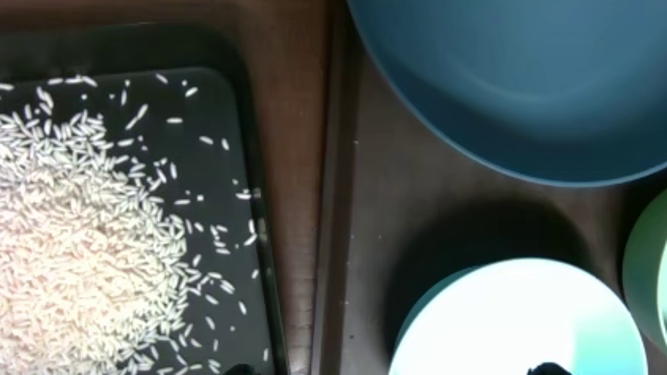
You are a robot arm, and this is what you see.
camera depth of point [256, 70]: 243 millimetres
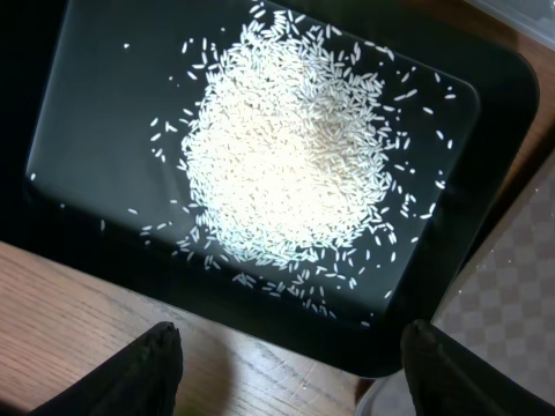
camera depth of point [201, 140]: 228 millimetres
